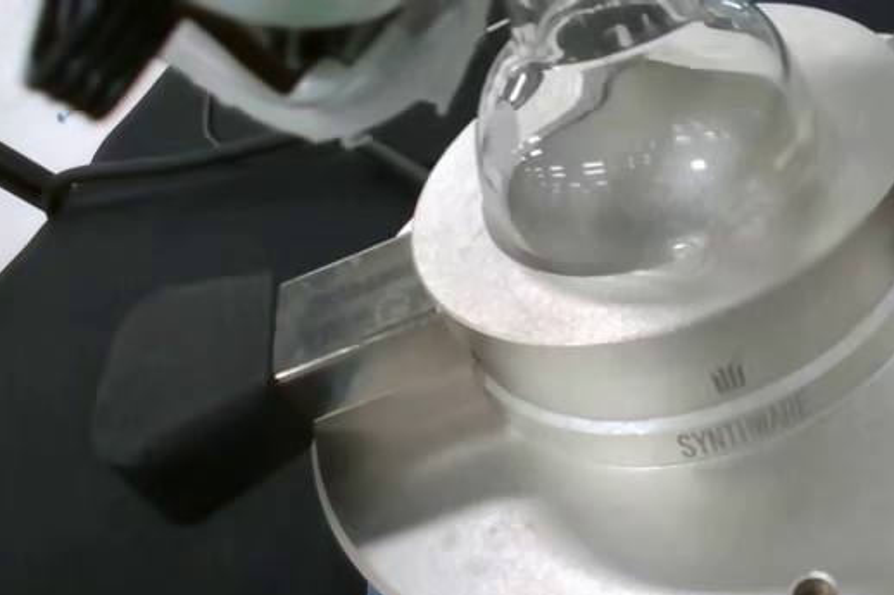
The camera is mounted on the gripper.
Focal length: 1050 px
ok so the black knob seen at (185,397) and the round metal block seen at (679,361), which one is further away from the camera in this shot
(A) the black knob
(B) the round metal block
(A) the black knob
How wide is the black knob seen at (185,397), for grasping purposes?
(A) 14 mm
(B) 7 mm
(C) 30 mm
(C) 30 mm
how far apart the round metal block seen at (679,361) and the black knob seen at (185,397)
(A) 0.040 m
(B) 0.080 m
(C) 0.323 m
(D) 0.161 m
(B) 0.080 m
